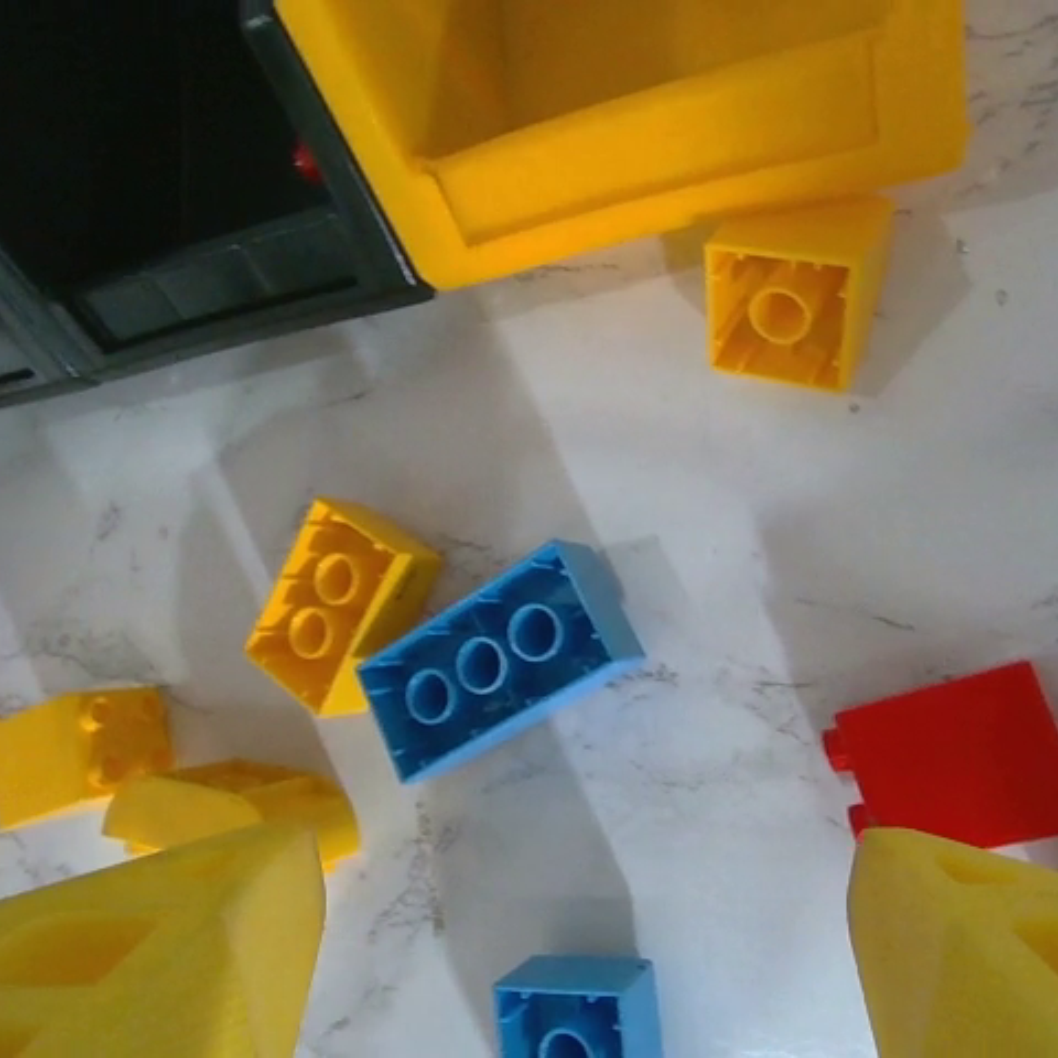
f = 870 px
1. Tell me how far it is between the yellow bin at (649, 155) and the small blue brick at (571, 1010).
It comes to 18.3 centimetres.
2. Quick check: how far is the square yellow brick at (796, 292) from the long blue brick at (499, 657)?
I'd say 10.7 centimetres.
3. which is nearer, the long blue brick at (499, 657) or the yellow bin
the yellow bin
4. How much does the tilted yellow brick at (340, 602) measure along its longest side?
Looks like 5.1 centimetres.
5. Please work out how wide the tilted yellow brick at (340, 602) is.
Looks like 3.6 centimetres.
